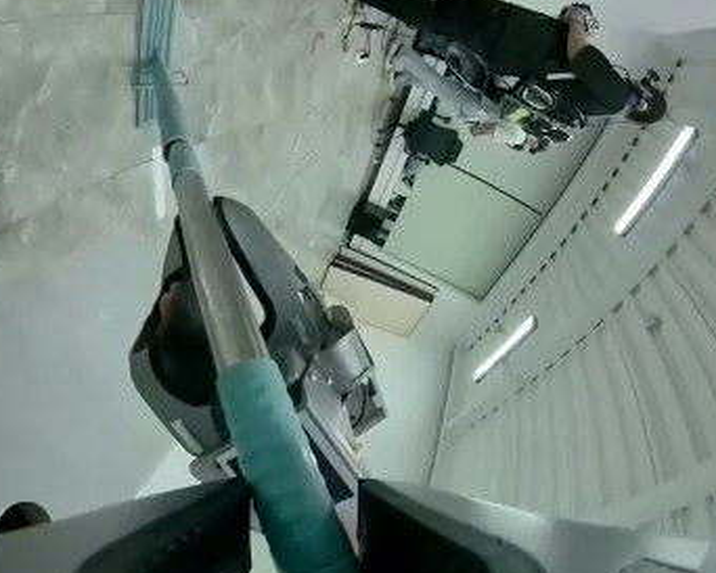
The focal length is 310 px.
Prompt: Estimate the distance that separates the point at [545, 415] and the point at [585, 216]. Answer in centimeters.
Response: 266

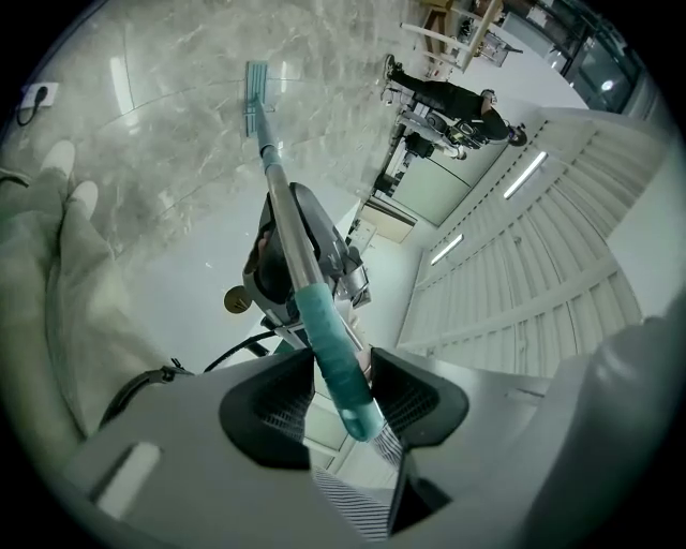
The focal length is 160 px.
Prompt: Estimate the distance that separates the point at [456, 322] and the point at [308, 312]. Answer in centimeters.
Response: 323

